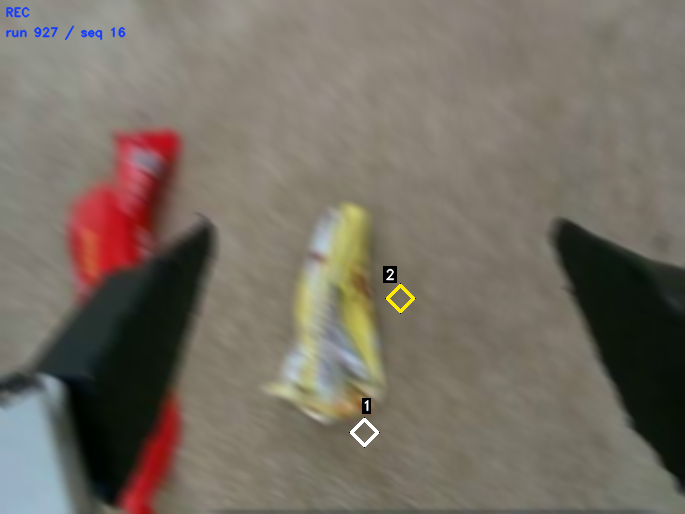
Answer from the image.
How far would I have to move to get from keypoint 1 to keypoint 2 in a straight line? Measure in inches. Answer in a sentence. Keypoint 1 and keypoint 2 sit about 2.2 inches from each other.
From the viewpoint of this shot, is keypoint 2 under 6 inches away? no
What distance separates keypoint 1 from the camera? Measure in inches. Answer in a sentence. In camera coordinates, keypoint 1 has a depth of 8.6 inches.
